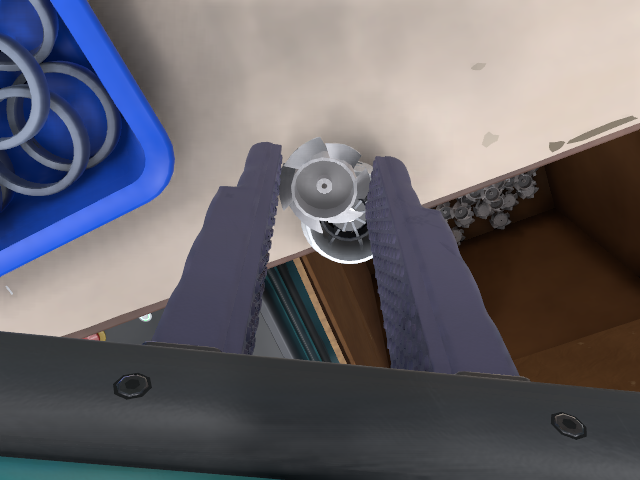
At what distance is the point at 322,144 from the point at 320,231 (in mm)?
33

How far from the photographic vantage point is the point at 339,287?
522 mm

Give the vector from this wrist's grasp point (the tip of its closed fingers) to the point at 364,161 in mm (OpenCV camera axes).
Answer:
(20, -16, 66)

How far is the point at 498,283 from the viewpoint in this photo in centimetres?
80.4

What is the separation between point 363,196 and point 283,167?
3.3 centimetres

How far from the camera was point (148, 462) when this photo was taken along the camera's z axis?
0.063m

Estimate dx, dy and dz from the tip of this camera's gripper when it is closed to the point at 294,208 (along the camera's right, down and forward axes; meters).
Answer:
(-0.012, 0.010, 0.008)

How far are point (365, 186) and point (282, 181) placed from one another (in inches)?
1.24

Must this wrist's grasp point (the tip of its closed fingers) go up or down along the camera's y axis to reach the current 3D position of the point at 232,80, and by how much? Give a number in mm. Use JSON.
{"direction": "up", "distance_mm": 52}

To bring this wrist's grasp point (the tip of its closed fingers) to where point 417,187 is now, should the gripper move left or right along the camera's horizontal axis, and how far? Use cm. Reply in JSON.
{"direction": "right", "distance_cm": 4.8}

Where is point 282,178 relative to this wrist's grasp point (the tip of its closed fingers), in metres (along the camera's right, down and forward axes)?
(-0.016, -0.001, 0.001)

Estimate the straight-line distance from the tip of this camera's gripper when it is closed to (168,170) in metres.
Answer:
0.071

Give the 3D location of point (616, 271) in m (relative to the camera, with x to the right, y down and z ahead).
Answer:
(0.390, 0.041, 0.722)

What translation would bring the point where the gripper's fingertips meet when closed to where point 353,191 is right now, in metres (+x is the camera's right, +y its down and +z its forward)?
(0.011, 0.005, -0.002)

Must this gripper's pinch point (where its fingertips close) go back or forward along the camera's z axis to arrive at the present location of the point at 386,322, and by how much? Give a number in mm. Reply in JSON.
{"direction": "back", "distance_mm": 62}

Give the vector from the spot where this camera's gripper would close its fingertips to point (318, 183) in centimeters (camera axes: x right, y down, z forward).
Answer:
(-0.2, 0.1, -0.1)

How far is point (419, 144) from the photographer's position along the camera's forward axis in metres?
0.270

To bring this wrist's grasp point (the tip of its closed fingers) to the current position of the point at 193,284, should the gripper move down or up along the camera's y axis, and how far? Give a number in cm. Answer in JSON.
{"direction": "down", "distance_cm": 3.2}

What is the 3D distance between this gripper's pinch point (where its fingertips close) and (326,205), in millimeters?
12

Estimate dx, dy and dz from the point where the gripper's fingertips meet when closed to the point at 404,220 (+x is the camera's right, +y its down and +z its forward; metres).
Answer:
(0.022, 0.017, -0.053)
